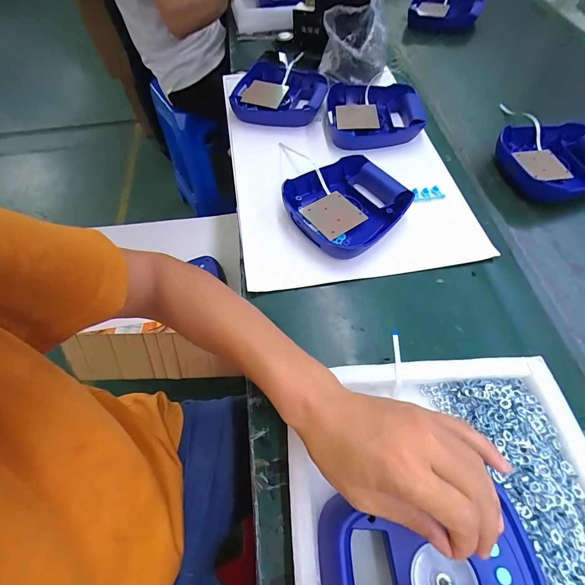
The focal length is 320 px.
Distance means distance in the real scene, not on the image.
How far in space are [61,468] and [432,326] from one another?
429 millimetres

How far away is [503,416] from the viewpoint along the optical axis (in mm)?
341

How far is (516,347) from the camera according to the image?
41.1 centimetres

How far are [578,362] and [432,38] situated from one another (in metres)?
0.93

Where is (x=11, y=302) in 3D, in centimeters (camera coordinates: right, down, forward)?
(-21.7, 0.8, 25.0)

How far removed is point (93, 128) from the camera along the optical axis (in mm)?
1678

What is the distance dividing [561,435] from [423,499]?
0.22m

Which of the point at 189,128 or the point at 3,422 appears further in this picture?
the point at 189,128

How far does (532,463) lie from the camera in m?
0.32

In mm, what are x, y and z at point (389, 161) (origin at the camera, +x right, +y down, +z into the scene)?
(192, -259, 641)

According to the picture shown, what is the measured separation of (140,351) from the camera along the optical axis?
0.90 metres

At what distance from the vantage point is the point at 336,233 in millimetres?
483

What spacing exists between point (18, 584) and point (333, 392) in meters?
0.29

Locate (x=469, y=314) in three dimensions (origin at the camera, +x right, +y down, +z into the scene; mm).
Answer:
(239, 29, 438)

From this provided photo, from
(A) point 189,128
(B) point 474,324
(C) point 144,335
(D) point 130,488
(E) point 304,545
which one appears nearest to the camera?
(E) point 304,545

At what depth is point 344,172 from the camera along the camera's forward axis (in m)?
0.56

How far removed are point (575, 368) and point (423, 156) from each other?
439 millimetres

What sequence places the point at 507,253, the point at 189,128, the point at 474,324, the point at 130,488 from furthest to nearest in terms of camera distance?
1. the point at 189,128
2. the point at 507,253
3. the point at 474,324
4. the point at 130,488

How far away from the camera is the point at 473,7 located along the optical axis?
86.5 cm

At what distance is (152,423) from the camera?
474 millimetres

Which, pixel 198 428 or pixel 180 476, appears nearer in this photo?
pixel 180 476

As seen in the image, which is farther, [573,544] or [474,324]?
[474,324]

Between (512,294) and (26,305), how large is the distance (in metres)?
0.56
